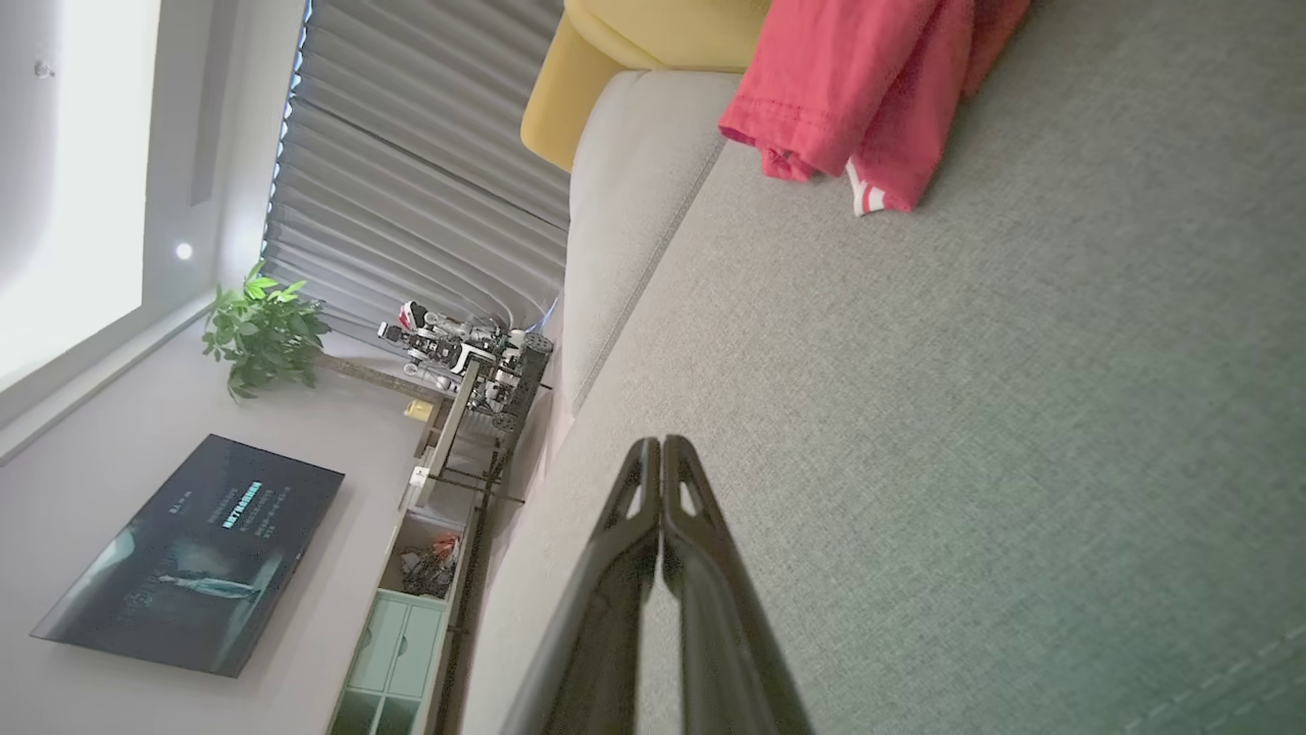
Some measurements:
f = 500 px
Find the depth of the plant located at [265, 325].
around 10.4 feet
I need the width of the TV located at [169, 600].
around 2.6 feet
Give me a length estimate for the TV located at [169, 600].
around 3.8 feet
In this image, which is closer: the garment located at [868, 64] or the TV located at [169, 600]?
the garment
